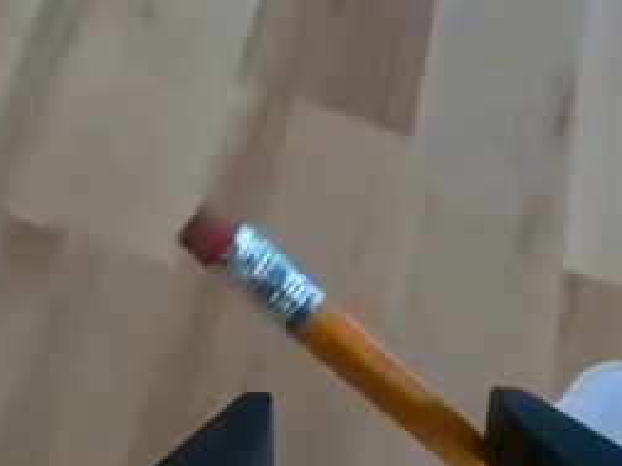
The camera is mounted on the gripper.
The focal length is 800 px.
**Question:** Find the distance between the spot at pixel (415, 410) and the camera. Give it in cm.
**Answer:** 10.8 centimeters

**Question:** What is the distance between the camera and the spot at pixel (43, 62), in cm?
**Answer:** 17.1 centimeters

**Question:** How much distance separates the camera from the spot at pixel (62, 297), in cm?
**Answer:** 15.4 centimeters

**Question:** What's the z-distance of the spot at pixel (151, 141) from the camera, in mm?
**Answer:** 172 millimeters

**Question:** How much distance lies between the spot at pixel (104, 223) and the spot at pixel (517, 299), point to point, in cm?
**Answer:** 9.4 centimeters

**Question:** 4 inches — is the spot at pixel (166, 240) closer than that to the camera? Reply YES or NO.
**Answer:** NO

